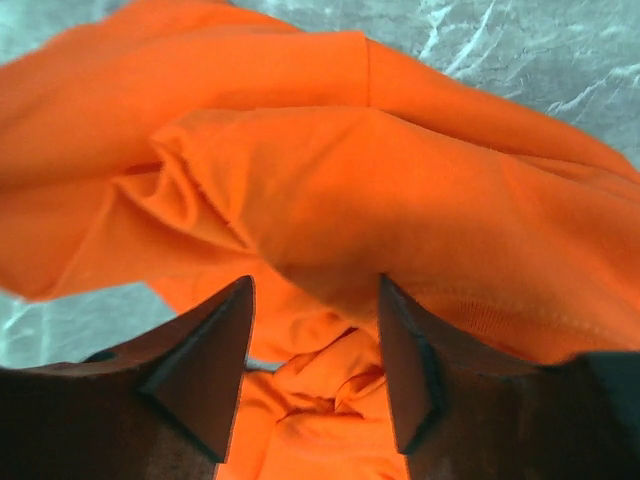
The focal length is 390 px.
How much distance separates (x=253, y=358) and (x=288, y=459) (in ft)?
0.210

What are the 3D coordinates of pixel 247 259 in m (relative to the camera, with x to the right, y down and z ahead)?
(-0.034, 0.009, 0.165)

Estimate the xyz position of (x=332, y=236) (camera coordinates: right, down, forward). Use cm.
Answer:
(0.1, -0.1, 13.5)

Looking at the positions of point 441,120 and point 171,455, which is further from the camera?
point 441,120

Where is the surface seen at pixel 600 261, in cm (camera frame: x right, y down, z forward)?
(9.2, 0.8, 13.1)

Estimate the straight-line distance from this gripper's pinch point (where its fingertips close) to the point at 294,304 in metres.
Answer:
0.029

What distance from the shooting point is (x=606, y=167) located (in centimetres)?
14.9

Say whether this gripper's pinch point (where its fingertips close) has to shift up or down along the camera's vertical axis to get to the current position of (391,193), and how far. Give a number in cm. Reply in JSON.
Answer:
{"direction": "up", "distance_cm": 3.3}

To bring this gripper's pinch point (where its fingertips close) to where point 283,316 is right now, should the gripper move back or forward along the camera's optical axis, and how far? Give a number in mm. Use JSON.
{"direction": "forward", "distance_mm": 28}

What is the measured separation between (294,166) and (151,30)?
0.077 m

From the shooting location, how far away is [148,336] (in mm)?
90

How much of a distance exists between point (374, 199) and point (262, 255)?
0.043 m

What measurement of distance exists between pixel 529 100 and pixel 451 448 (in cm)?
15.3

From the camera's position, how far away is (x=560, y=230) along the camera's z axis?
132 mm

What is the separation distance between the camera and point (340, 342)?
0.607 ft

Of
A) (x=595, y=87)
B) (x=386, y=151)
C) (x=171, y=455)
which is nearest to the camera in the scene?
(x=171, y=455)

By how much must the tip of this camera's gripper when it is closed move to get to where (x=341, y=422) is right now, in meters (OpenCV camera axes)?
(0.012, 0.073, 0.045)

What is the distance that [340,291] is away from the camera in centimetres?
14.5

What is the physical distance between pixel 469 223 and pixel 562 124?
64mm

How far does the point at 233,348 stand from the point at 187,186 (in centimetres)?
5.3

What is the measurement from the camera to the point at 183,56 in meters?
0.133

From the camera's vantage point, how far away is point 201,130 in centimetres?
12.3

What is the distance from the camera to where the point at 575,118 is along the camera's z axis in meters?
0.165

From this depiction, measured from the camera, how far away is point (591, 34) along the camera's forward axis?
0.506 ft

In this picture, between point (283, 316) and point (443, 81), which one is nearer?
point (443, 81)

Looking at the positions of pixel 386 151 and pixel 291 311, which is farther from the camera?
pixel 291 311

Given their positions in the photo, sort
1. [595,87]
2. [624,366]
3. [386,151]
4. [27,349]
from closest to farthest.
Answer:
[624,366], [386,151], [595,87], [27,349]
